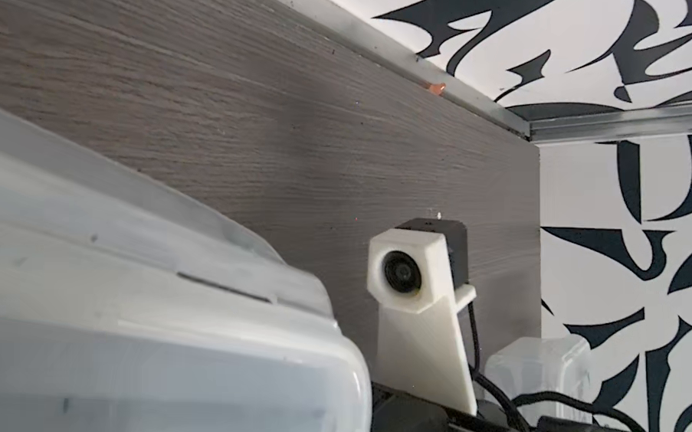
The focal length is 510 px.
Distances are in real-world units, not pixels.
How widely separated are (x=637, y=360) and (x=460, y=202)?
0.47 metres

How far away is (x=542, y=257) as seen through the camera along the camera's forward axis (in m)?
0.87

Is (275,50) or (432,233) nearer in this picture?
(432,233)

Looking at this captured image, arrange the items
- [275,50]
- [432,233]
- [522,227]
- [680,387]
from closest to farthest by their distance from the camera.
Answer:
1. [432,233]
2. [275,50]
3. [522,227]
4. [680,387]

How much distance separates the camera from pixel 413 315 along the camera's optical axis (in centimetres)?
23.3

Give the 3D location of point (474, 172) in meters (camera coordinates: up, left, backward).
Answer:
(0.044, -0.130, -0.563)

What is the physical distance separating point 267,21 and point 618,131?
0.68 m

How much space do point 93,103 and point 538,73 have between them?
517 mm

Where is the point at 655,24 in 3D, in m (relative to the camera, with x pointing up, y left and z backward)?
(0.160, -0.268, -0.491)

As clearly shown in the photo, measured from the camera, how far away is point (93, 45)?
0.608 feet

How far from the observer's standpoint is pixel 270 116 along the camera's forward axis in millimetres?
279

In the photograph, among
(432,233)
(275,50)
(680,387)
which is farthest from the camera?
(680,387)

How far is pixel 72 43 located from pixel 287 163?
0.444 feet

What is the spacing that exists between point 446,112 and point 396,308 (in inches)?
11.71

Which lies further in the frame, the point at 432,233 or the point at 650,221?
the point at 650,221

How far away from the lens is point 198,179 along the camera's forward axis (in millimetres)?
232

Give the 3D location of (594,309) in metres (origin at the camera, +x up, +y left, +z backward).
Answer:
(-0.130, -0.366, -0.843)

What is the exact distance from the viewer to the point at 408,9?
1.347ft

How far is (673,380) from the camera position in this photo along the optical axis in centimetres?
79.7

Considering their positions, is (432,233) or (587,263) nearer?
(432,233)

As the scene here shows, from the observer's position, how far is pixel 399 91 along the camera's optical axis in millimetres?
413

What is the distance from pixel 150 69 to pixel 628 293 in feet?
2.63

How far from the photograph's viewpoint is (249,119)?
263 mm
